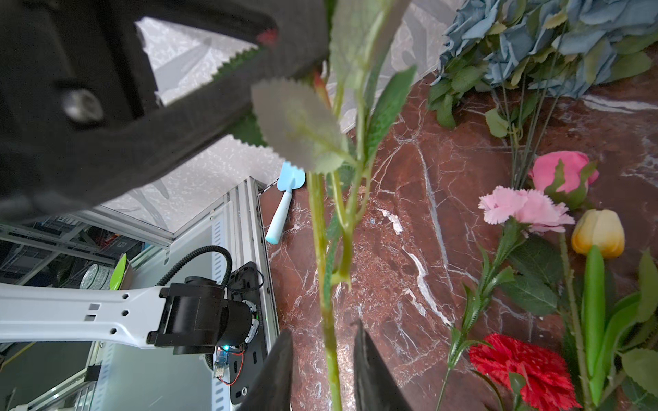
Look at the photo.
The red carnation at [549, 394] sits 8 inches from the gripper's fingertips.
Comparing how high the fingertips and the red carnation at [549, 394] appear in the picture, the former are higher.
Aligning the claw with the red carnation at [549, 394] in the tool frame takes 7 inches to the right and 4 inches down.
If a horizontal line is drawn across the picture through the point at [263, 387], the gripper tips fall above it.
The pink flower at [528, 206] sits 9 inches from the gripper's fingertips.
